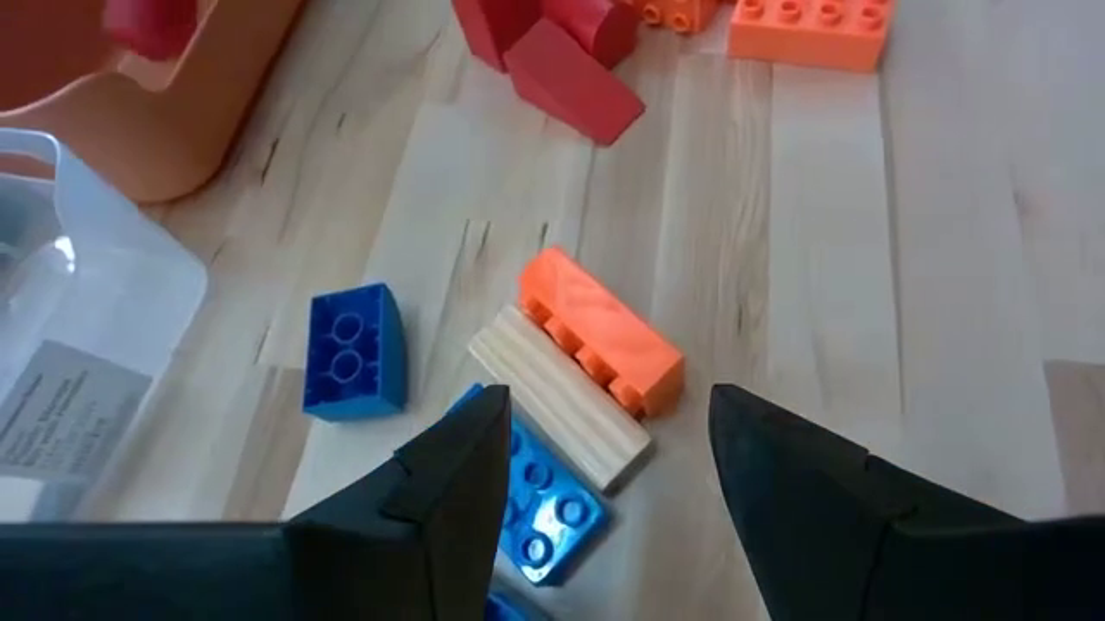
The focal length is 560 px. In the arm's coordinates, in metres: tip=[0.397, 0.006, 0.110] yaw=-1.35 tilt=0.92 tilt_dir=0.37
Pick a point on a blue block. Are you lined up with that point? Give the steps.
Blue block: pixel (544, 501)
Where the gripper would land, going straight down: (645, 518)
Offset right in the picture ≈ -0.031 m
Offset up in the picture ≈ 0.003 m
Picture right, in the arm's axes = (cos(yaw), sin(yaw)) = (cos(-1.35), sin(-1.35)) = (0.219, -0.976)
Picture up, in the arm's axes = (-sin(yaw), cos(yaw)) = (0.976, 0.219)
Move = offset right · picture right + offset up · picture up = -0.031 · (0.219, -0.976) + 0.003 · (0.976, 0.219) = (-0.004, 0.031) m
Goal = tip + move = (0.397, 0.006) + (-0.004, 0.031) = (0.393, 0.037) m
Distance to move = √((-0.004)² + 0.031²) = 0.031 m
Lined up (within 0.02 m)? 0.031 ≥ 0.02, so no
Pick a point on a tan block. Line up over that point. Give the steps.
Tan block: pixel (561, 411)
Where the gripper would land, going straight down: (645, 518)
Offset right in the picture ≈ -0.024 m
Offset up in the picture ≈ 0.033 m
Picture right, in the arm's axes = (cos(yaw), sin(yaw)) = (cos(-1.35), sin(-1.35)) = (0.219, -0.976)
Picture up, in the arm's axes = (-sin(yaw), cos(yaw)) = (0.976, 0.219)
Move = offset right · picture right + offset up · picture up = -0.024 · (0.219, -0.976) + 0.033 · (0.976, 0.219) = (0.027, 0.031) m
Goal = tip + move = (0.397, 0.006) + (0.027, 0.031) = (0.424, 0.037) m
Distance to move = √(0.027² + 0.031²) = 0.041 m
Lined up already (within 0.02 m)? 0.041 ≥ 0.02, so no
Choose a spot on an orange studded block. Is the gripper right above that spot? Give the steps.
Orange studded block: pixel (594, 328)
Where the gripper would land, going straight down: (645, 518)
Offset right in the picture ≈ -0.009 m
Offset up in the picture ≈ 0.054 m
Picture right, in the arm's axes = (cos(yaw), sin(yaw)) = (cos(-1.35), sin(-1.35)) = (0.219, -0.976)
Picture up, in the arm's axes = (-sin(yaw), cos(yaw)) = (0.976, 0.219)
Move = offset right · picture right + offset up · picture up = -0.009 · (0.219, -0.976) + 0.054 · (0.976, 0.219) = (0.051, 0.021) m
Goal = tip + move = (0.397, 0.006) + (0.051, 0.021) = (0.448, 0.027) m
Distance to move = √(0.051² + 0.021²) = 0.055 m
Lined up (within 0.02 m)? 0.055 ≥ 0.02, so no
